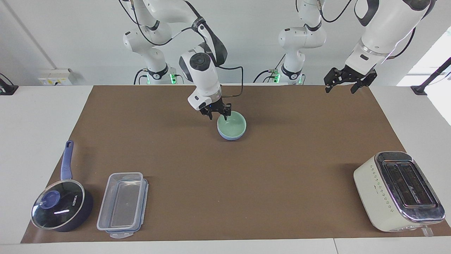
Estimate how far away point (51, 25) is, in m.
1.549
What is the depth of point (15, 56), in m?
1.739
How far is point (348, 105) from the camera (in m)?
1.178
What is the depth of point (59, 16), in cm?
149.4
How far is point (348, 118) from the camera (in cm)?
112.5
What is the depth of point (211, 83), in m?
0.732
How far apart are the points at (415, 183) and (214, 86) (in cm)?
79.2
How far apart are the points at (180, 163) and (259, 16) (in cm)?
122.1
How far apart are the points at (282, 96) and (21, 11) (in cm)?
181.8
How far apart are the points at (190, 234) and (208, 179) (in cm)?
22.0
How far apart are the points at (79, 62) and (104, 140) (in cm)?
118.9
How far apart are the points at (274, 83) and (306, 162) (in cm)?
62.7
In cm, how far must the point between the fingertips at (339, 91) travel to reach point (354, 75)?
12.3
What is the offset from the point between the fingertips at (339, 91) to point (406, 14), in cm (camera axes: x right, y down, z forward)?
-0.7, -12.0, -29.3
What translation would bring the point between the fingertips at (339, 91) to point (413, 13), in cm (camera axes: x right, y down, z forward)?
0.5, -11.9, -29.8
